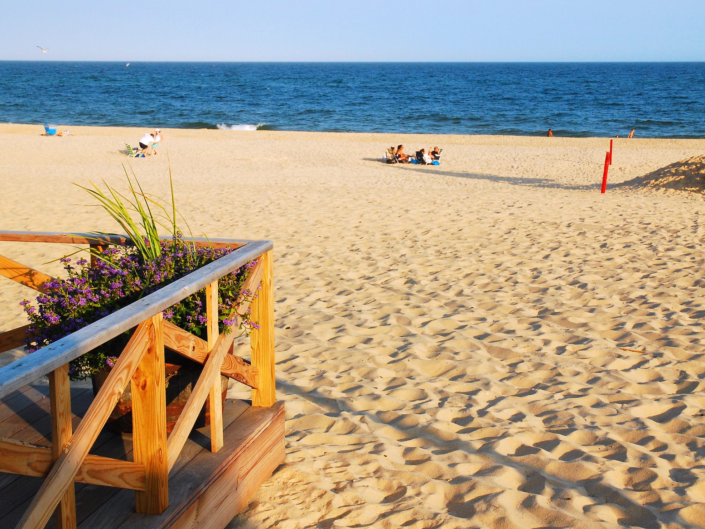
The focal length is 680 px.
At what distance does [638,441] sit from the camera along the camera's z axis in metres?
3.54

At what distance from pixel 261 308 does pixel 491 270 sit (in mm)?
4233

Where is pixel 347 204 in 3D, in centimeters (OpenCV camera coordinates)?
(-7, -99, 1117)

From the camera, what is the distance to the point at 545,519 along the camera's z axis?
113 inches

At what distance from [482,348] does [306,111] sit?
128 ft

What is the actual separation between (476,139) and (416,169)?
1078 cm

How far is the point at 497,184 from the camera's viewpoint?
1457 cm

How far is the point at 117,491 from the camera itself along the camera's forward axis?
8.41 ft

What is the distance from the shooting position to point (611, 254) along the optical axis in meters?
7.56

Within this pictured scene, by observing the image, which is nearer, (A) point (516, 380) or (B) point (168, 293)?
(B) point (168, 293)

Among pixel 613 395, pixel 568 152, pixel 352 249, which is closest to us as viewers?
pixel 613 395

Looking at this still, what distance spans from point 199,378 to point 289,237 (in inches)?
241

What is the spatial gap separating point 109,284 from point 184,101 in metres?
49.0

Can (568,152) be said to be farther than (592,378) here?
Yes

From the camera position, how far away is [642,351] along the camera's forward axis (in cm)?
476

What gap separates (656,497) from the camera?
9.88 feet

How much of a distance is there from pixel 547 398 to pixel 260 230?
5779mm

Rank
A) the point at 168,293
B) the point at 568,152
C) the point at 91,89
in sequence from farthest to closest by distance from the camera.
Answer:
the point at 91,89 > the point at 568,152 > the point at 168,293

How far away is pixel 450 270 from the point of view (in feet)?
23.2

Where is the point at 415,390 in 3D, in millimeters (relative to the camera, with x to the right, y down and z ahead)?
(411, 814, 4337)

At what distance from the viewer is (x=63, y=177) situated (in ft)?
46.0

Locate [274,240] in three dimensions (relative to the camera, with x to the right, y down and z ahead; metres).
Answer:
(-1.00, -0.31, 8.73)

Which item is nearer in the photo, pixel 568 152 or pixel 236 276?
pixel 236 276
